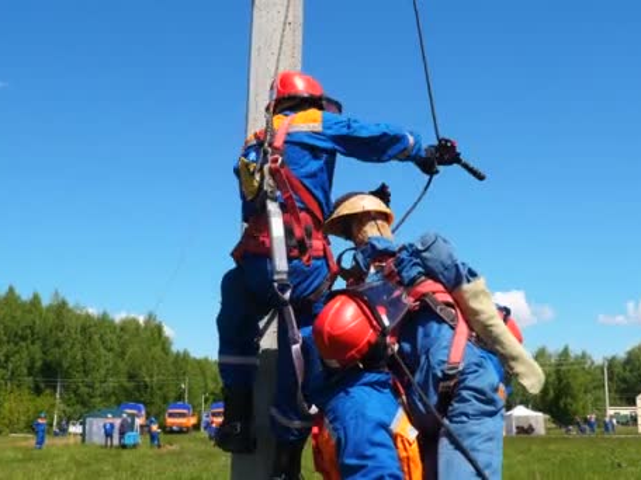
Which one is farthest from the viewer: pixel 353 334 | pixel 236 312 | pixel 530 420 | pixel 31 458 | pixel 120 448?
pixel 530 420

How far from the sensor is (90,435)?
34970mm

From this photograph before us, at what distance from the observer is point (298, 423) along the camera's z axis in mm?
3725

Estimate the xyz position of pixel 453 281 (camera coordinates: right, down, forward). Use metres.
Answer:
(0.56, 0.17, 3.52)

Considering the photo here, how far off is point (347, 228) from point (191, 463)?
1699 cm

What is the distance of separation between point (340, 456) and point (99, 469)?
1563 centimetres

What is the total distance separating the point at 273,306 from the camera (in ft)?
12.8

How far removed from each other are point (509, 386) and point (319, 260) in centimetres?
106

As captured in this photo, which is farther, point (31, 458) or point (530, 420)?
point (530, 420)

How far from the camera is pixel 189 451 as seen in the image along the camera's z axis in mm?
26983

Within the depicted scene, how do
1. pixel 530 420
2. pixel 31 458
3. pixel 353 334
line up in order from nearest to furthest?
pixel 353 334
pixel 31 458
pixel 530 420

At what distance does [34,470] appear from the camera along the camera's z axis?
1675 centimetres

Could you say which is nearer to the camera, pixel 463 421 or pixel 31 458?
pixel 463 421

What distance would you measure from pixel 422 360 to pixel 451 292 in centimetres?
31

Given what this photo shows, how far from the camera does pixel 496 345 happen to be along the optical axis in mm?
3533

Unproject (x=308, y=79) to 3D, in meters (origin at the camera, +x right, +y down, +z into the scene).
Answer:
(-0.06, -0.79, 4.11)

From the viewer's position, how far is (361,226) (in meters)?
4.05

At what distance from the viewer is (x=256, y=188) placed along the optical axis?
371 centimetres

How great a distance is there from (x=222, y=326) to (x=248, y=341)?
143 millimetres

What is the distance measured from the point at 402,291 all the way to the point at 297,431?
0.83 meters

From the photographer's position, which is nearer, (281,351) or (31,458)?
(281,351)

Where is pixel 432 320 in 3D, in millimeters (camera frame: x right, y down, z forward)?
(473, 342, 3549)

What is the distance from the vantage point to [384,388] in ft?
11.3
